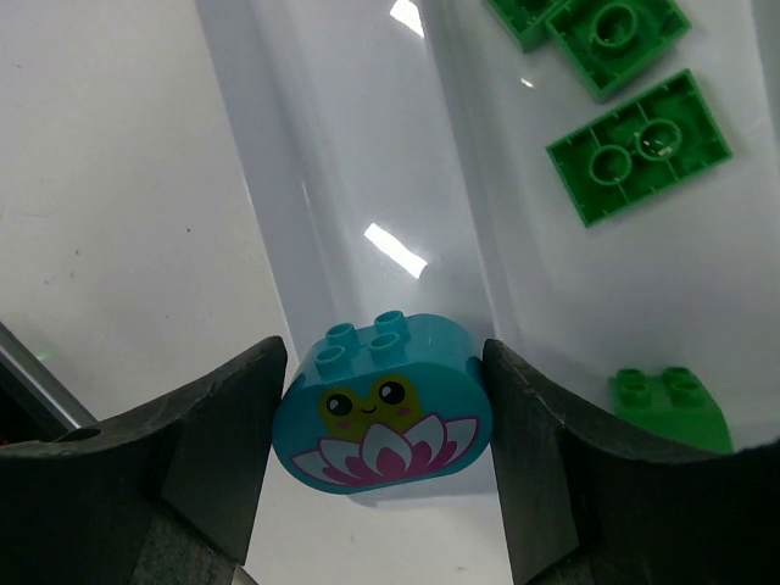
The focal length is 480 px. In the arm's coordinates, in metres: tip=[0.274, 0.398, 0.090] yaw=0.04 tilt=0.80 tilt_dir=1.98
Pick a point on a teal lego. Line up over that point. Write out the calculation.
Teal lego: at (384, 402)
Going straight down, the gripper lands at: (382, 349)
Offset right in the picture ≈ 0.011 m
Offset up in the picture ≈ -0.006 m
Picture right, in the arm's axes = (cos(yaw), sin(yaw)) = (cos(0.04), sin(0.04)) = (0.999, 0.040)
Picture up, in the arm's axes = (-sin(yaw), cos(yaw)) = (-0.040, 0.999)
Move = offset right * picture right + offset up * picture up = 0.011 * (0.999, 0.040) + (-0.006) * (-0.040, 0.999) = (0.011, -0.006) m
New position = tip + move = (0.274, 0.398) + (0.011, -0.006) = (0.285, 0.392) m
Length of the move = sqrt(0.011^2 + (-0.006)^2) = 0.013 m
Lined up before the move (within 0.02 m)? 0.013 < 0.02, so yes
